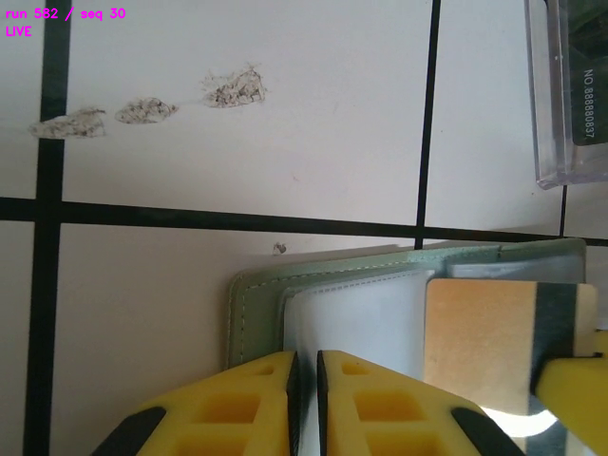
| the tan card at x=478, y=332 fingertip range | 5.9 cm |
